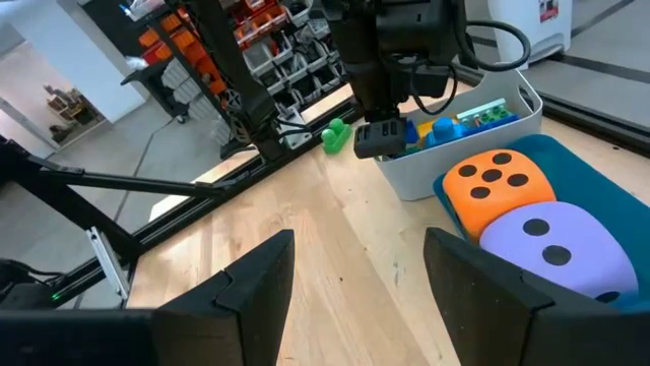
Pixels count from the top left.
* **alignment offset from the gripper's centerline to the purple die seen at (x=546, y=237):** right 15.3 centimetres, then down 6.6 centimetres
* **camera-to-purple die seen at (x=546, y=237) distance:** 24.1 centimetres
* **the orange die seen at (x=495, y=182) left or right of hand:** right
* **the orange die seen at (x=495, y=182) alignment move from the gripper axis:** right 14.3 centimetres, then down 4.7 centimetres
